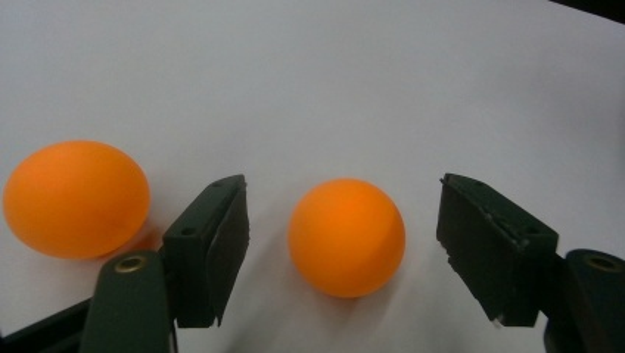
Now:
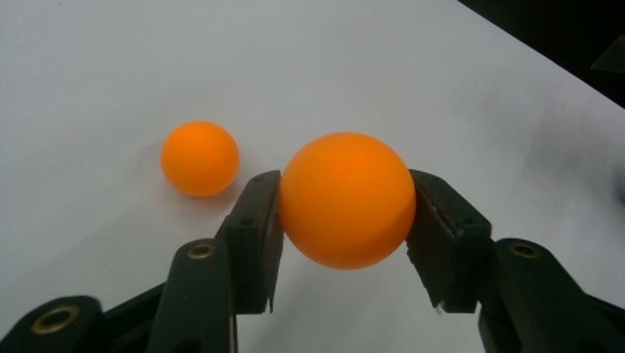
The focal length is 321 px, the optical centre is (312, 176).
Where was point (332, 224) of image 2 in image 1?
moved
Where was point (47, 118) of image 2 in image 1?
out of view
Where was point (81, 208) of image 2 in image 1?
out of view
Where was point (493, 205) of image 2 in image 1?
[569, 213]
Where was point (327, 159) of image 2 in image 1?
moved
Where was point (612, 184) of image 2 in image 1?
out of view
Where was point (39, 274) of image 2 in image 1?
out of view
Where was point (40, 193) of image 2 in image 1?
out of view
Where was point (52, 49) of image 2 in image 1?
out of view
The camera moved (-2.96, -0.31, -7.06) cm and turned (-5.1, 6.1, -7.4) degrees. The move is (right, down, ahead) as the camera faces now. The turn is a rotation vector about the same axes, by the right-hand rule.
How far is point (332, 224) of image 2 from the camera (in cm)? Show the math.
Same point in image 1: it moved, so can't triangulate
Estimated depth ≈ 7.1 cm
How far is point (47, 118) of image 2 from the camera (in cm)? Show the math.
Same point in image 1: out of view, so can't triangulate
Estimated depth ≈ 18.1 cm
